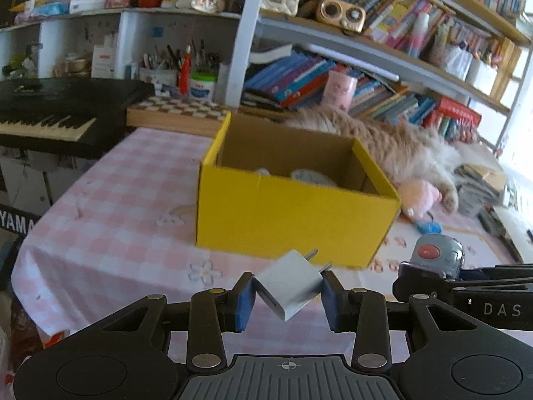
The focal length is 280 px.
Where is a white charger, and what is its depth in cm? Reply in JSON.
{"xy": [289, 282], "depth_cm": 13.0}
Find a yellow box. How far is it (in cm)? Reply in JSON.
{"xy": [252, 214], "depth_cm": 31.9}
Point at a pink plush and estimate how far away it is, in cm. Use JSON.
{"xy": [418, 195], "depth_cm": 50.4}
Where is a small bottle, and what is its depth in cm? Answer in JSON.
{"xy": [420, 27], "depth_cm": 66.5}
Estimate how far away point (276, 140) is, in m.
0.486
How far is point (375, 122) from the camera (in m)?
0.740
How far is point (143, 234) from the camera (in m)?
0.333
